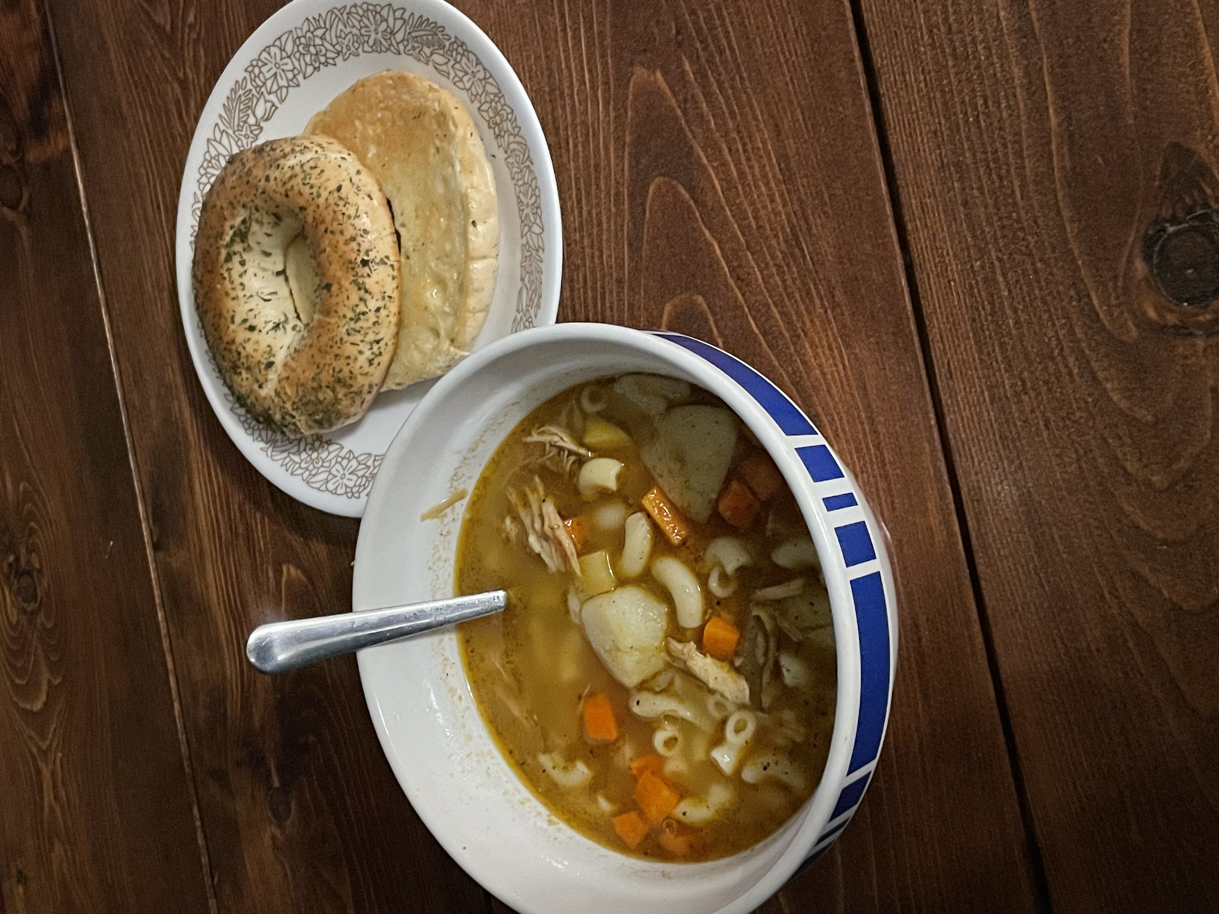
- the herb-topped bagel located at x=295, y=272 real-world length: 10.1 centimetres
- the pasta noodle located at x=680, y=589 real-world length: 2.4 centimetres
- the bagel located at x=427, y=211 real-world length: 9.9 centimetres
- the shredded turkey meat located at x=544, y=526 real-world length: 3.4 centimetres
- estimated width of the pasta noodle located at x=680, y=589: 0.9 centimetres
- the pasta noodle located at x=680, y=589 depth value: 41.3 centimetres
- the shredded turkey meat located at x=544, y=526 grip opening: 1.3 centimetres
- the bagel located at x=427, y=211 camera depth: 44.9 centimetres
